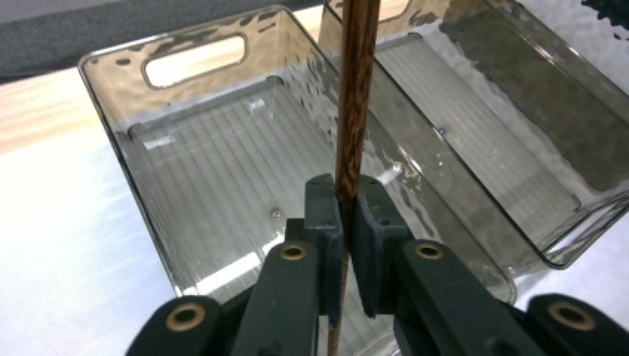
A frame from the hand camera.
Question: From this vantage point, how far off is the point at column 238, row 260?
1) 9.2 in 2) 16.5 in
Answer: 1

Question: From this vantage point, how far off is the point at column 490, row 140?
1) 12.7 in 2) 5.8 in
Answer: 1

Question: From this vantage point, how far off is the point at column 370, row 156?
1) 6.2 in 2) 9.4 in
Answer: 2

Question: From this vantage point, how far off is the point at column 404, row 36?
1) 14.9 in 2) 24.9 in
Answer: 1

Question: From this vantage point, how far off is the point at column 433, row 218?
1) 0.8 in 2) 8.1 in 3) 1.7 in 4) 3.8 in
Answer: 2

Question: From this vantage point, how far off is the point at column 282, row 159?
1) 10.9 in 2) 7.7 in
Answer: 1

